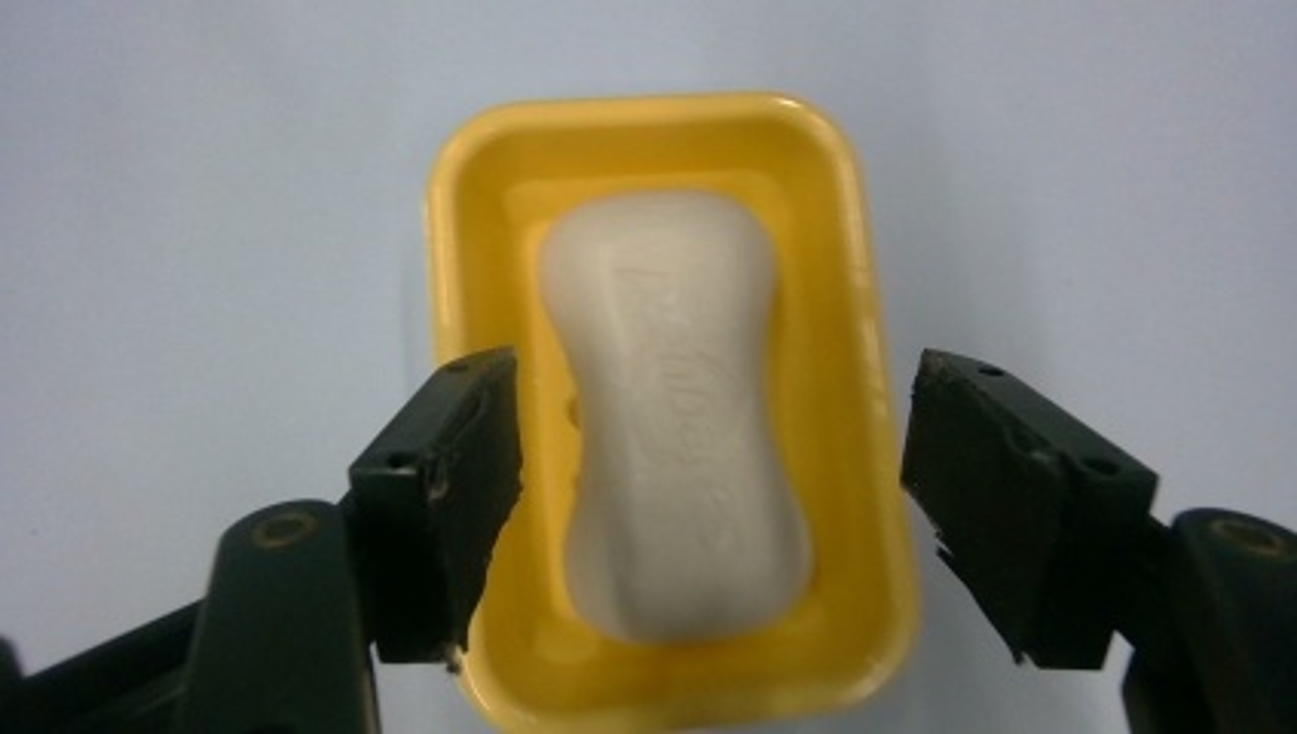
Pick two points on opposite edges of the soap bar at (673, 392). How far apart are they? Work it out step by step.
Real size: about 8.8 cm
Endpoints: (655, 192), (696, 640)
Size in pixels = sqrt((696 - 655)^2 + (640 - 192)^2) = 450 px
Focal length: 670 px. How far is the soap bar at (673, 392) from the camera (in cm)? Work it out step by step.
Depth = focal length * real size / size in pixels = 670 * 8.8 / 450 = 13.1 cm
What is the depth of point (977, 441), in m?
0.084
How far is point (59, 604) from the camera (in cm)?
15.2
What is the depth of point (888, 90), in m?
0.186
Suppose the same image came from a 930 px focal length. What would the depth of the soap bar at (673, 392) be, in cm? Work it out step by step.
Depth = focal length * real size / size in pixels = 930 * 8.8 / 450 = 18.2 cm
